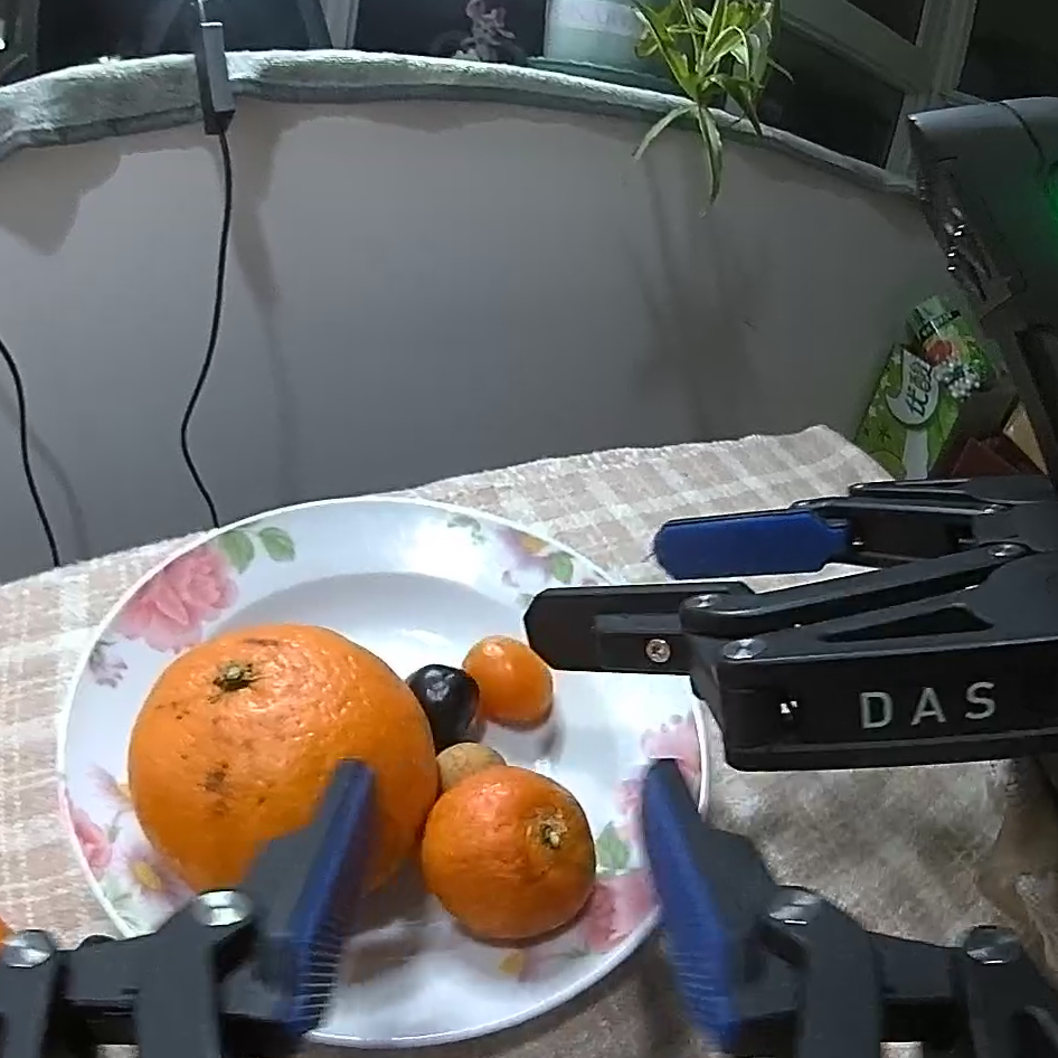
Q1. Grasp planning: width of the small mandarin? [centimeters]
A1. 3.9

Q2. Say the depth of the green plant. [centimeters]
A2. 28.2

